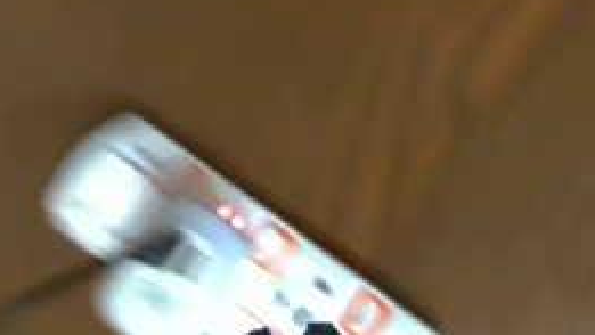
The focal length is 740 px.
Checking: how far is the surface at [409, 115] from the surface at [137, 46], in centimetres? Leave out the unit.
15.7
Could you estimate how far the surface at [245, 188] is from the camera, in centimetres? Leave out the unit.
39.6
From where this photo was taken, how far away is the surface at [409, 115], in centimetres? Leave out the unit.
38.7
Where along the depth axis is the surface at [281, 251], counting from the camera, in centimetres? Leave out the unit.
36.5
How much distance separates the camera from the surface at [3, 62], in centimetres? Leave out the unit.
42.8
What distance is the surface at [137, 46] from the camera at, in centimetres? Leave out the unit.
41.6
